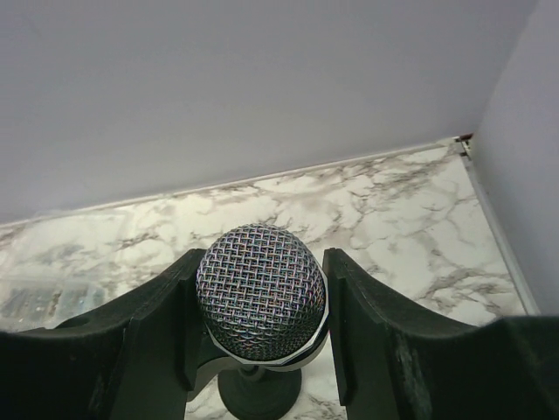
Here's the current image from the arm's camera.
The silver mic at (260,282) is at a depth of 0.11 m.
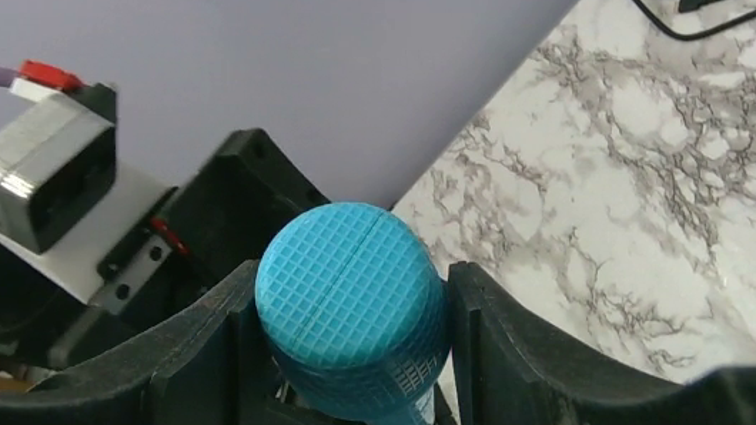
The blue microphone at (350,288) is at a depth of 0.11 m.
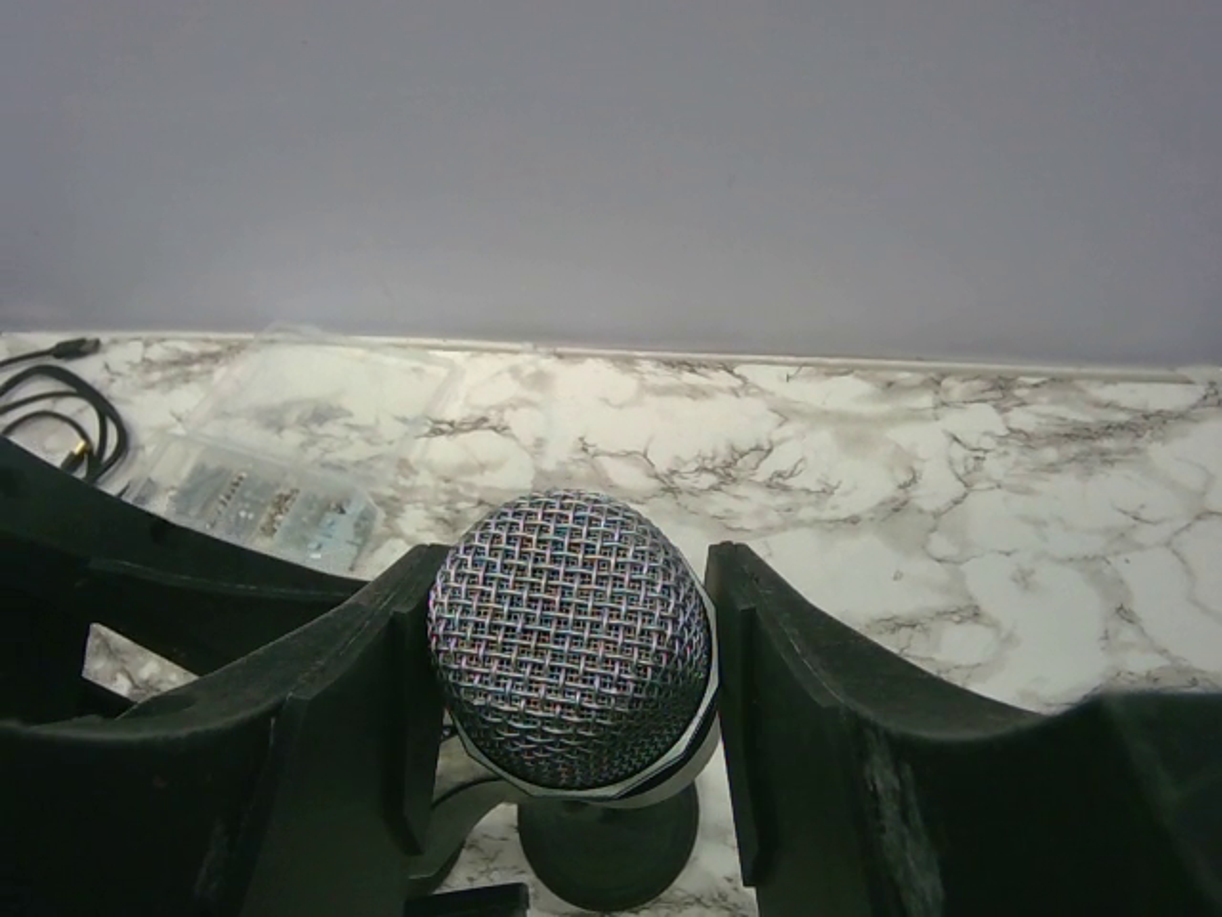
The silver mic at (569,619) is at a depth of 0.11 m.
